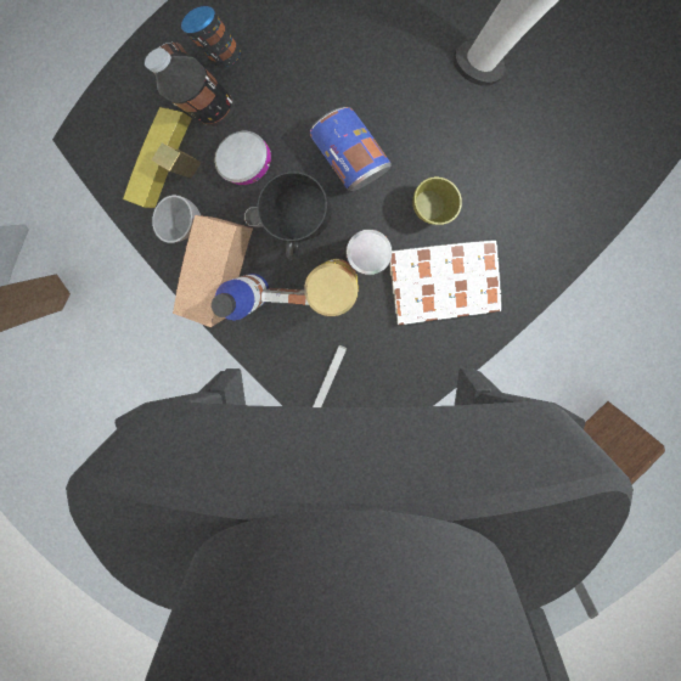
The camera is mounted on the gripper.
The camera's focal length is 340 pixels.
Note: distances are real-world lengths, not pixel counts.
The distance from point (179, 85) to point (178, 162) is 0.129 m.
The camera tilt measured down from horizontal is 73 degrees.
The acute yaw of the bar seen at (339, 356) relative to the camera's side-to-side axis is 68 degrees.
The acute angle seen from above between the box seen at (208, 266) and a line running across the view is 71 degrees.
